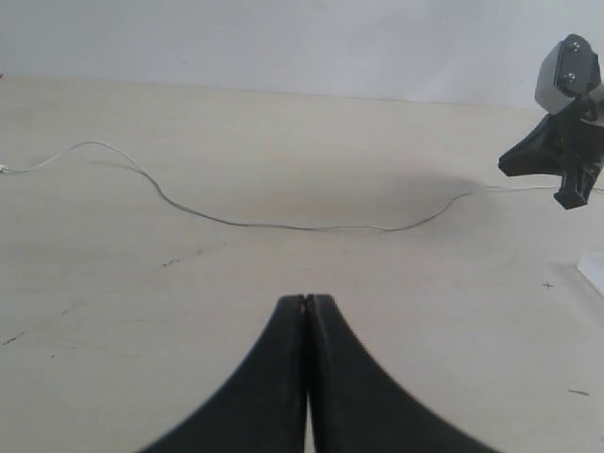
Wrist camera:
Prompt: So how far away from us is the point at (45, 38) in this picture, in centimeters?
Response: 60.9 centimeters.

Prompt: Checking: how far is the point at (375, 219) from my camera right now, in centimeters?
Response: 46.6 centimeters.

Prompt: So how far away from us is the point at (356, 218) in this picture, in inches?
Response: 18.2 inches.

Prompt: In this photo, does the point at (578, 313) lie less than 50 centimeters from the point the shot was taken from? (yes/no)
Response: Yes.

